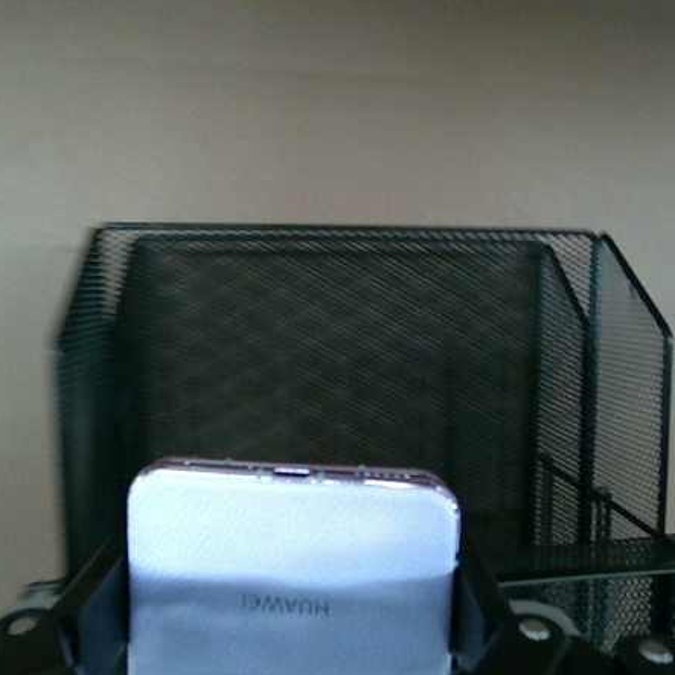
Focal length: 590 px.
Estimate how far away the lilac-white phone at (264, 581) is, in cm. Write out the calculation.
Actual size ≈ 7.2 cm
Opposite edges: (128, 581), (454, 581)
Apparent size = 454 − 128 = 326 px
Depth = focal length × actual size / apparent size = 590 × 7.2 / 326 = 13.0 cm
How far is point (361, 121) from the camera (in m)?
0.34
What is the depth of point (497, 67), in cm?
35.0
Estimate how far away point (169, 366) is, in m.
0.34
